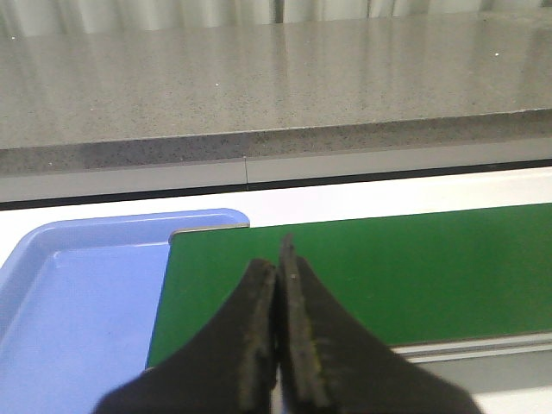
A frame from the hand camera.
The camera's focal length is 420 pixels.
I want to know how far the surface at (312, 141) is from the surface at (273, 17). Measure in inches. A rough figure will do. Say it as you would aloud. Twenty-four inches.
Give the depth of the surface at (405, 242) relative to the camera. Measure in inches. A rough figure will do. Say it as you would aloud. Sixteen inches.
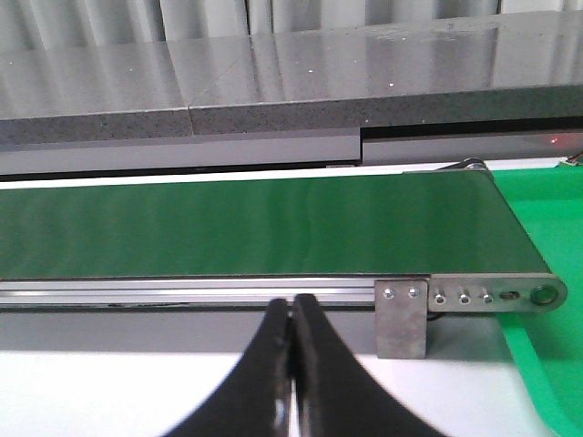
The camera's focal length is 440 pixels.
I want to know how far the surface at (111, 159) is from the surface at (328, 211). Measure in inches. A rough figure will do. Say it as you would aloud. Sixteen inches.
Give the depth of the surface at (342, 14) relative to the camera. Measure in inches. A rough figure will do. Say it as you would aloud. Forty-three inches.
